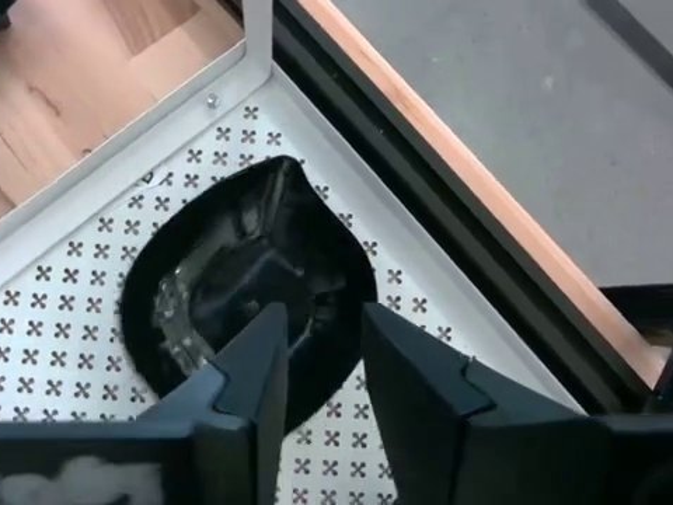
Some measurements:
* **nearer item, the spot at pixel (656,171) vs the spot at pixel (17,345):** The spot at pixel (17,345).
* **camera range to the spot at pixel (86,334):** 17.6 centimeters.
* **the spot at pixel (515,39) distance from viewpoint:** 121.3 centimeters.
* **nearer item, the spot at pixel (227,159) vs the spot at pixel (509,76):** The spot at pixel (227,159).
* **the spot at pixel (84,302) depth (from camera):** 17.7 centimeters.
* **line length the spot at pixel (17,345) to the spot at pixel (509,76):** 125.8 centimeters.
